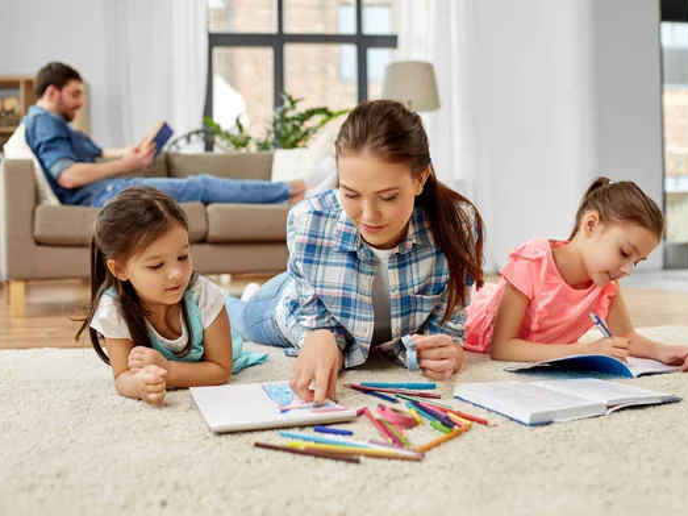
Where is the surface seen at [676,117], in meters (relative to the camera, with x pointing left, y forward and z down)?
(-2.33, 5.28, -0.98)

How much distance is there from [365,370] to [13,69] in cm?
469

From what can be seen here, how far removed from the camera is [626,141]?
4695mm

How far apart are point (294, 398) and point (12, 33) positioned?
5.03 m

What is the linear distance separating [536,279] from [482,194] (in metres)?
3.91

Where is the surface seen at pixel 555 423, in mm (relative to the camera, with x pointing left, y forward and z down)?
(-294, 1053, 229)

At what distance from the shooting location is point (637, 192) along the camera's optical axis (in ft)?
4.91

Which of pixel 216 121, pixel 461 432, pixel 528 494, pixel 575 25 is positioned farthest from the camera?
pixel 216 121

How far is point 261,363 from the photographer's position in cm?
166

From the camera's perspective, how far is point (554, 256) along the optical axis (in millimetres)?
1651

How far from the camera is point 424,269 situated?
4.80 ft

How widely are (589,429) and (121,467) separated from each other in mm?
601

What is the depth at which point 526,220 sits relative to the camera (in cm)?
530

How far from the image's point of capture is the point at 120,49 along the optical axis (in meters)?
5.32

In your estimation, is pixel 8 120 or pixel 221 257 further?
pixel 8 120

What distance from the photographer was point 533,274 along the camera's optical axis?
1.59m

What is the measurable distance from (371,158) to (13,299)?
2.21 m

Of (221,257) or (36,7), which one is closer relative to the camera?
(221,257)

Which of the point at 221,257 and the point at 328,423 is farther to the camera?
the point at 221,257

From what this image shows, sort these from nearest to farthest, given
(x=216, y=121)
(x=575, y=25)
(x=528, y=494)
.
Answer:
1. (x=528, y=494)
2. (x=575, y=25)
3. (x=216, y=121)

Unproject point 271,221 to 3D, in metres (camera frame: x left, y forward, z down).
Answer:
(0.31, 3.28, -0.16)

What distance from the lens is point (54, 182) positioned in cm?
315

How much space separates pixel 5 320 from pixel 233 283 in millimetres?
1772
